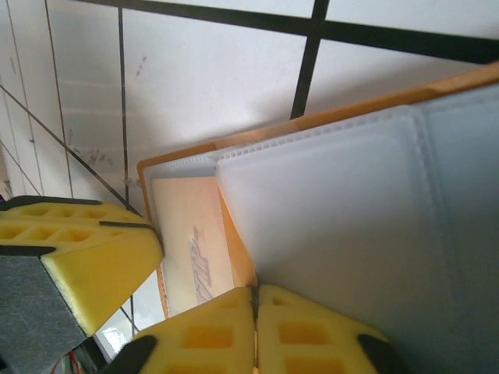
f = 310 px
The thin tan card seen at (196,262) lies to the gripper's left.
